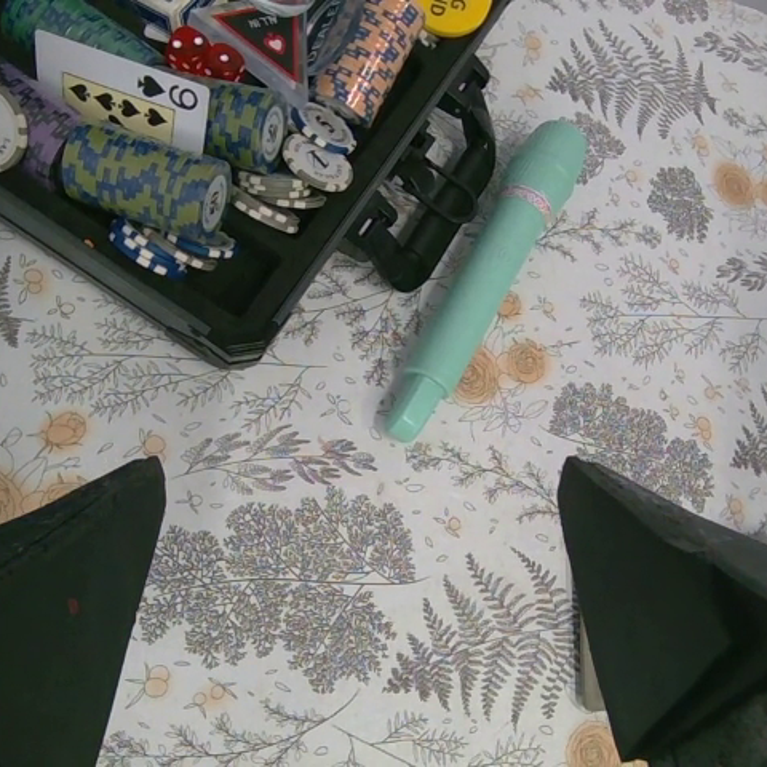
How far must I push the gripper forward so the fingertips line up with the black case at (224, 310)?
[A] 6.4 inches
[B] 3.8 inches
A
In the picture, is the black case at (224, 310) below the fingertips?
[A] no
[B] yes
A
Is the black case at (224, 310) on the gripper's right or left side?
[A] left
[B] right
A
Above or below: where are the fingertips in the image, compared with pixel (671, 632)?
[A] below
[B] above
B
